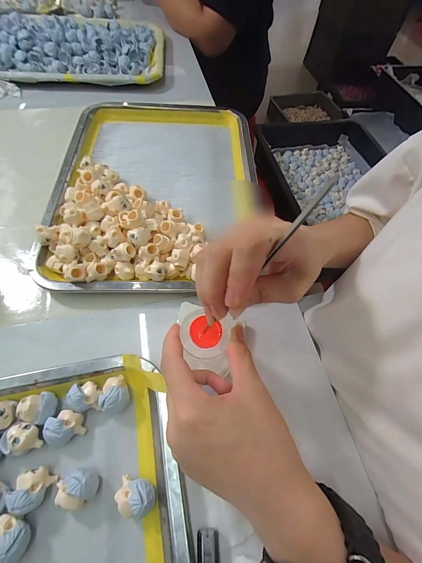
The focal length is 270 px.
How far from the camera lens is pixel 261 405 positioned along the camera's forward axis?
0.546 feet

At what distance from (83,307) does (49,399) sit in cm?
9.5

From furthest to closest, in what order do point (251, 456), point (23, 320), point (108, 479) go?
1. point (23, 320)
2. point (108, 479)
3. point (251, 456)

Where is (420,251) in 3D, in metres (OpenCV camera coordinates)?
(0.141, -0.020, 0.179)

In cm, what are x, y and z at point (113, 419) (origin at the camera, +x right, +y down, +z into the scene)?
(-8.4, 11.9, 22.9)

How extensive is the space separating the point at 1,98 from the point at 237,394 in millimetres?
670

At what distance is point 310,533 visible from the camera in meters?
0.136

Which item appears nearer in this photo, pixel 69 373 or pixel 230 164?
pixel 69 373

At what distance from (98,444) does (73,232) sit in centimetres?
20.3

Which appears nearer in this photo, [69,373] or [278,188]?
[69,373]

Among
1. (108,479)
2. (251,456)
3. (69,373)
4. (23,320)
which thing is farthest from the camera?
(23,320)

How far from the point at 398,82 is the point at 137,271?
174.3cm

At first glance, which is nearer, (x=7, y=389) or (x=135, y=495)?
(x=135, y=495)

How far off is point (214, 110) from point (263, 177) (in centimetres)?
32.2

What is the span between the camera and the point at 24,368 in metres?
0.249

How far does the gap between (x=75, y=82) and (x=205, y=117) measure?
0.276m

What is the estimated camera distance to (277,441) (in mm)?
155

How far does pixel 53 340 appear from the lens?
0.263m

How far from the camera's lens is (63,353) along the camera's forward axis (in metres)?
0.258

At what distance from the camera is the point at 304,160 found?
0.723 m

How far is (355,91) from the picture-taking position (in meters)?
1.803

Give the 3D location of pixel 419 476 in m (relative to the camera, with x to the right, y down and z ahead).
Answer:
(0.119, 0.111, 0.151)

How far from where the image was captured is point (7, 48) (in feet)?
1.682
